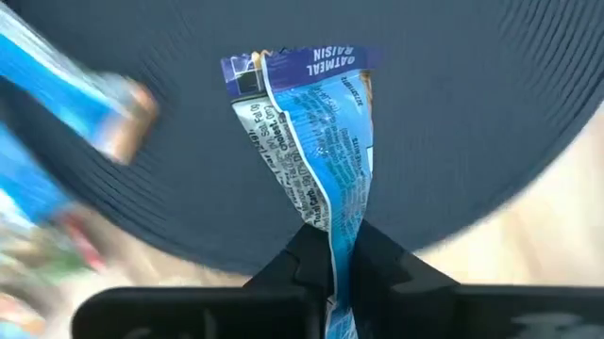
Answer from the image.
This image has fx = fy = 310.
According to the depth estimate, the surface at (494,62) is 18 cm from the camera.
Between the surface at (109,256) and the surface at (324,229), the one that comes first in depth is the surface at (324,229).
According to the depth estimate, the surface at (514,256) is 20 cm from the camera.
